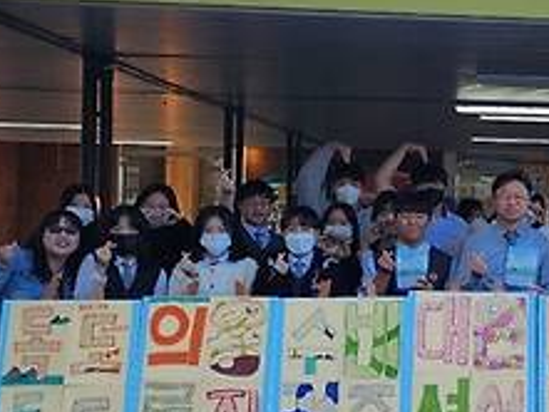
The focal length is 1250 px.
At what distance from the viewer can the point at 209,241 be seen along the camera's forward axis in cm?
652

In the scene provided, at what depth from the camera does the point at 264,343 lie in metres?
6.05

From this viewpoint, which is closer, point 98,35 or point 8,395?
point 8,395

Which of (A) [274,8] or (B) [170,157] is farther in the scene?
(B) [170,157]

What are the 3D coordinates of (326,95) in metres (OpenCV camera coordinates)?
(0.48, -1.00, 11.42)

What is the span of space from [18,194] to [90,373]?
19.6 metres

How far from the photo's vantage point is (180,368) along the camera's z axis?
19.8 feet

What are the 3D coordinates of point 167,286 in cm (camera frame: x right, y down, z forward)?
(-54, 42, 664)

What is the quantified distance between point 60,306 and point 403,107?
672cm

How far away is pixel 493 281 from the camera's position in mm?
6421

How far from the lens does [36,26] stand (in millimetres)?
7275

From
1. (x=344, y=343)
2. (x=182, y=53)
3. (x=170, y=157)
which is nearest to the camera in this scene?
(x=344, y=343)

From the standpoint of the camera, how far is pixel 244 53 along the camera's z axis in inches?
332

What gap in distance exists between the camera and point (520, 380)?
5930mm

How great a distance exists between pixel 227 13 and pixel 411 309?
5.94 ft

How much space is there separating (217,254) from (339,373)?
96cm

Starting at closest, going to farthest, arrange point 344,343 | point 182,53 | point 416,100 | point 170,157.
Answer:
point 344,343 < point 182,53 < point 416,100 < point 170,157

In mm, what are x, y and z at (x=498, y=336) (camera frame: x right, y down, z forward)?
(1076, 632, 5984)

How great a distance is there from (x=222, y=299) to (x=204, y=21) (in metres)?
1.67

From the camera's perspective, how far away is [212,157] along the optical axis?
22.8m

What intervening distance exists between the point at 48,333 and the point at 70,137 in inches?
508

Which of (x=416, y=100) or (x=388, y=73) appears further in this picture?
(x=416, y=100)

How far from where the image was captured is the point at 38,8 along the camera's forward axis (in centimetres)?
659
